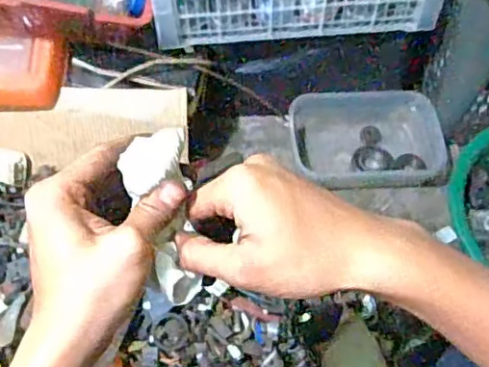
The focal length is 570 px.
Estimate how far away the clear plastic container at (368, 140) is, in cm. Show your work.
Edges: (291, 142), (444, 136)
Actual size ≈ 26.2 cm
Size in the image = √((444 - 291)² + (142 - 136)²) = 153 px
Distance = focal length · actual size / size in the image = 570 · 26.2 / 153 = 97.6 cm
